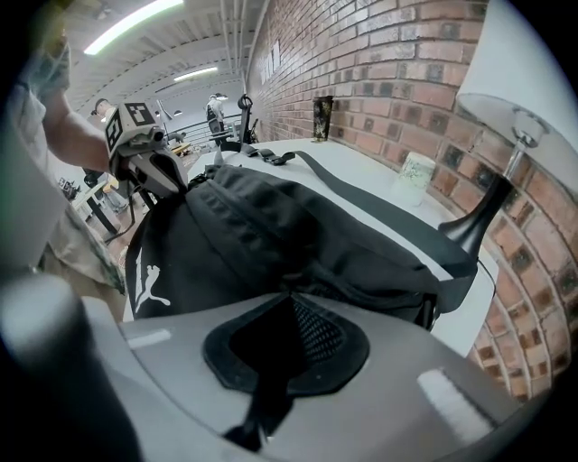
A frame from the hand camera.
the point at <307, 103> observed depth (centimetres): 64
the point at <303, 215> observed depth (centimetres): 13
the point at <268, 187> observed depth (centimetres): 15
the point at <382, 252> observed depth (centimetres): 9
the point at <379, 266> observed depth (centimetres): 9
